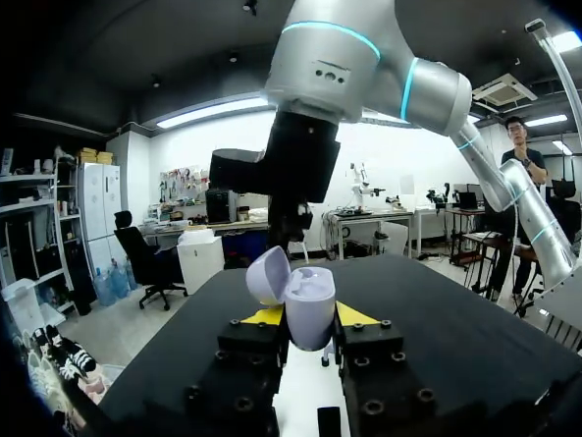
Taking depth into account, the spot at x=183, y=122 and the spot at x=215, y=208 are 1.65 meters apart.
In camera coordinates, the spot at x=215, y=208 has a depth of 2.70 meters.
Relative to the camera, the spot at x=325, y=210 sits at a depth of 3.07 meters.
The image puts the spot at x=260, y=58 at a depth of 2.30 meters.
